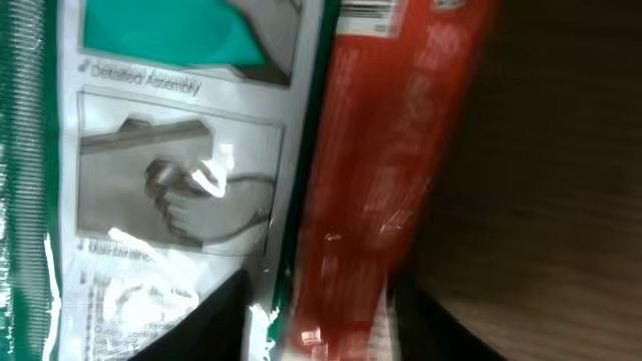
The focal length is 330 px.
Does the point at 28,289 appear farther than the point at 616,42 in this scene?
Yes

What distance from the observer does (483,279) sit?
0.090m

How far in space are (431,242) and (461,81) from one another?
43 mm

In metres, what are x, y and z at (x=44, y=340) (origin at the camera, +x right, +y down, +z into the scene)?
(-0.082, 0.048, 0.097)

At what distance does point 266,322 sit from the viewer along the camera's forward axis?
97 mm

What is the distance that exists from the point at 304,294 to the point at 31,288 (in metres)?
0.078

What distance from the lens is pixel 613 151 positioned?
0.250 ft

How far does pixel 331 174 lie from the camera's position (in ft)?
0.262

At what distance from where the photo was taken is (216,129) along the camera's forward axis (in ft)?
0.269

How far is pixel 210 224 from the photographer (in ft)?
0.292

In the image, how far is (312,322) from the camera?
0.090 meters

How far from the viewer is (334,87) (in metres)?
0.076

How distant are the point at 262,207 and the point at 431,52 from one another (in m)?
0.056

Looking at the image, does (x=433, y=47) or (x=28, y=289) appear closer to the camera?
(x=433, y=47)

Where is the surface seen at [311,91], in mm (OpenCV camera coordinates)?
(-2, -21, 80)

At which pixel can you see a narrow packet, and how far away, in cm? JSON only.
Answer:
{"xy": [390, 181], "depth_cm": 7.9}

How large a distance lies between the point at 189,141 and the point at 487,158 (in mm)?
76
